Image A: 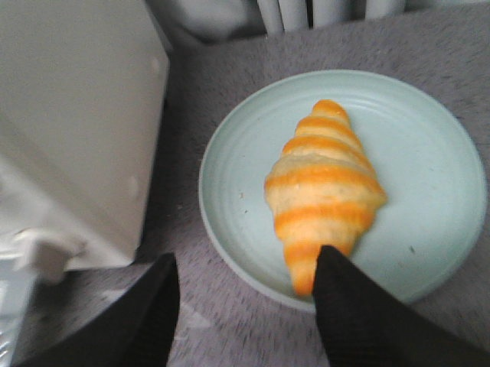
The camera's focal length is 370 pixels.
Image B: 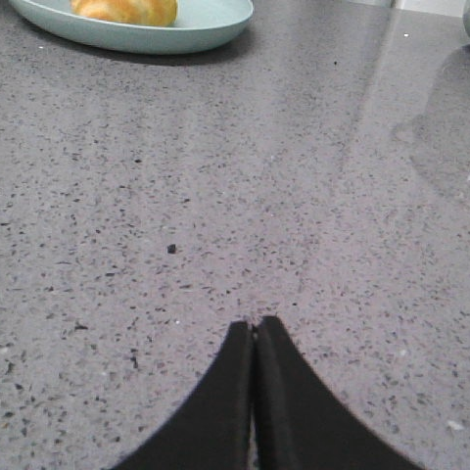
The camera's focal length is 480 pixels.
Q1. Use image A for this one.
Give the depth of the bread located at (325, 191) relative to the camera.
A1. 0.249 meters.

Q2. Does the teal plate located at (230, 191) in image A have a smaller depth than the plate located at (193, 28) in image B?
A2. Yes.

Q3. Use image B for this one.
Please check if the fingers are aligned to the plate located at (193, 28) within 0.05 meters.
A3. No.

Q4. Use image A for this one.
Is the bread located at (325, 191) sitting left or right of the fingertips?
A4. Right.

